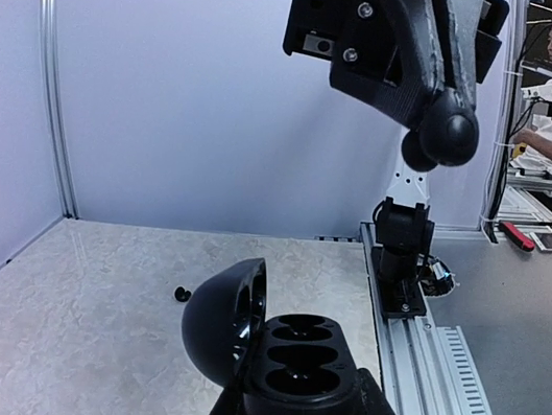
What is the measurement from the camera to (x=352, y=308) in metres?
0.536

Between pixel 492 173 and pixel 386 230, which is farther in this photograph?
pixel 492 173

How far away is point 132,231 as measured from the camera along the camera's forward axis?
76.5 centimetres

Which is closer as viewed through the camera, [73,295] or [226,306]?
[226,306]

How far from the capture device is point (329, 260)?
66.5 centimetres

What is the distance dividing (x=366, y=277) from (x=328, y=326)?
0.544 m

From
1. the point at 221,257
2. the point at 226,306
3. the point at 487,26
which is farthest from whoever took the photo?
the point at 221,257

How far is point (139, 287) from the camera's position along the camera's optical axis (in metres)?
0.582

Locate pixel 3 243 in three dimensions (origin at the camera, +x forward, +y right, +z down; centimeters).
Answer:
(64.6, -59.0, 7.8)

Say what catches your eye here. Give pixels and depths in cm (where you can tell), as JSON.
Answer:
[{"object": "black charging case", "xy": [298, 369]}, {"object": "aluminium rail", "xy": [429, 369], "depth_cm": 41.1}]

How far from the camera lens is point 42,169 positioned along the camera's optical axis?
2.531ft

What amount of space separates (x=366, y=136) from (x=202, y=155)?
1.142ft

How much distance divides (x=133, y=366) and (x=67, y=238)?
43.0 cm

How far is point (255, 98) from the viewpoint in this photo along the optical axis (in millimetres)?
721

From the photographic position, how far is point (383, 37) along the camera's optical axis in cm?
13.0

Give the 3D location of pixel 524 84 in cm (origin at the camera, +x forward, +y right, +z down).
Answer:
(60.8, 50.8, -25.3)

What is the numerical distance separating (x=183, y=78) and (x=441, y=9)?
69.6cm

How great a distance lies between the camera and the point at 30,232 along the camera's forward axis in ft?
2.420
